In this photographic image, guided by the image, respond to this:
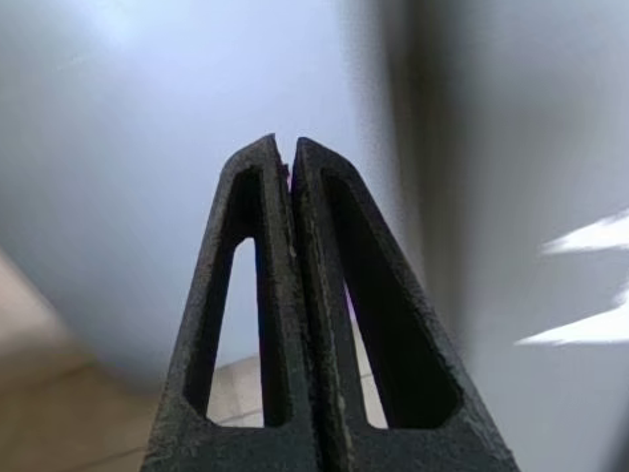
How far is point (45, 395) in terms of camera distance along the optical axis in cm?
124.5

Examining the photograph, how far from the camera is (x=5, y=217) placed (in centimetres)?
82.6

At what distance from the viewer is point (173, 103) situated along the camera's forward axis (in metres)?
0.773

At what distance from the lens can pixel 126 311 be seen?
103.0 centimetres

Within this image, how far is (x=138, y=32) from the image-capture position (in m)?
0.694

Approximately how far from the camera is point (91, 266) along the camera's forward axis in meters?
0.936

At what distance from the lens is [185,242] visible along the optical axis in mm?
946

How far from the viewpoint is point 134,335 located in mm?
1083
